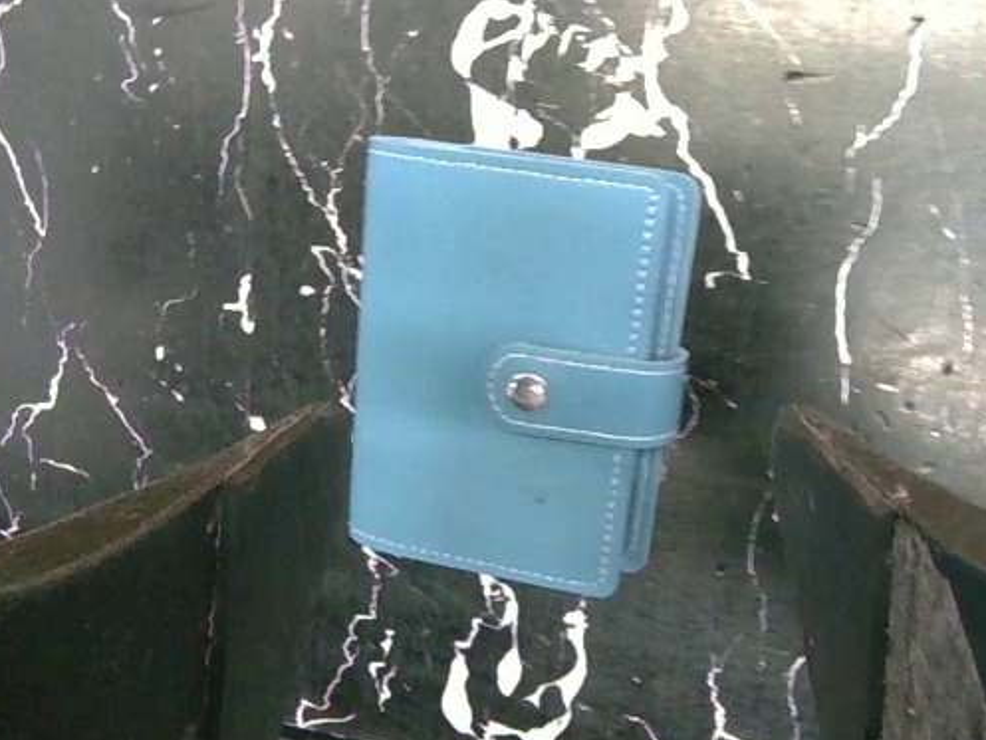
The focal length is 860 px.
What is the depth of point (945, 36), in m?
0.19
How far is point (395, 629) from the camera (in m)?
0.25
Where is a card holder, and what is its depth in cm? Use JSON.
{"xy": [518, 395], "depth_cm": 20.1}
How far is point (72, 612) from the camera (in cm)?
7.0
